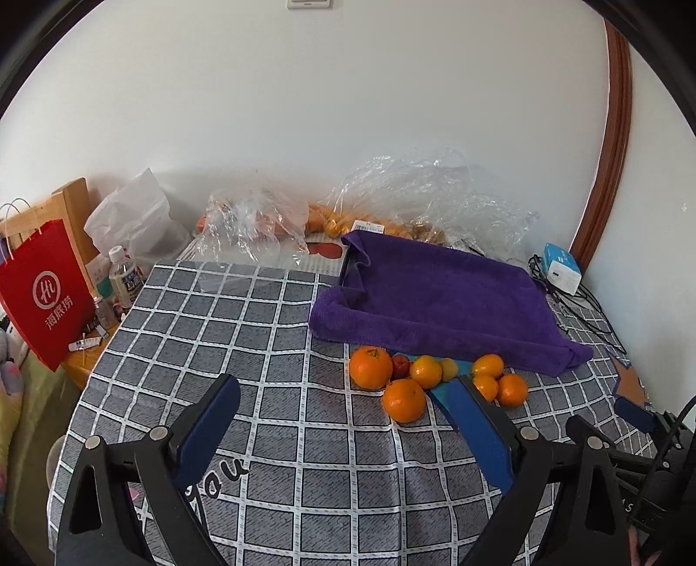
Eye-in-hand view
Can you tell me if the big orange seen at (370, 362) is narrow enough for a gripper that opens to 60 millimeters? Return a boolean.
True

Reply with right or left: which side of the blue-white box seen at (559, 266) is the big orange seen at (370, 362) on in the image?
left

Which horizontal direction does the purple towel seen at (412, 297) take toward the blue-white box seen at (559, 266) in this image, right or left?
right

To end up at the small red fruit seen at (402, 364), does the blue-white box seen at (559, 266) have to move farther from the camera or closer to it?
closer

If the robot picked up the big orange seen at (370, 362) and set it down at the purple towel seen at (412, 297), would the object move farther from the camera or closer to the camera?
farther

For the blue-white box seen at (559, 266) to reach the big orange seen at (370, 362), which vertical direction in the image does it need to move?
down

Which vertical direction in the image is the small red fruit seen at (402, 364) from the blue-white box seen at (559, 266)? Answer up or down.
down

